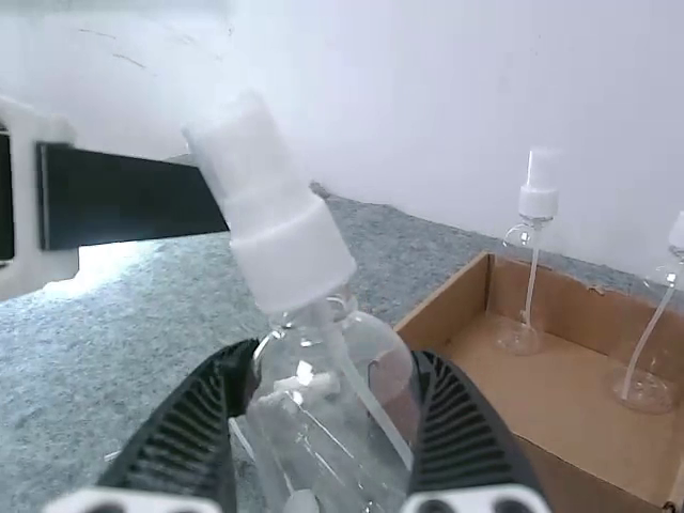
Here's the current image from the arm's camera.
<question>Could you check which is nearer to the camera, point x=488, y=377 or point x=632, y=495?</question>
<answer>Point x=632, y=495.</answer>
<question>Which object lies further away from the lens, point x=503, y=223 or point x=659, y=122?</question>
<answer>Point x=503, y=223.</answer>
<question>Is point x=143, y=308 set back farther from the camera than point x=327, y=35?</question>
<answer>No.</answer>
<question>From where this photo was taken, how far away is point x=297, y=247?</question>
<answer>100 millimetres.</answer>
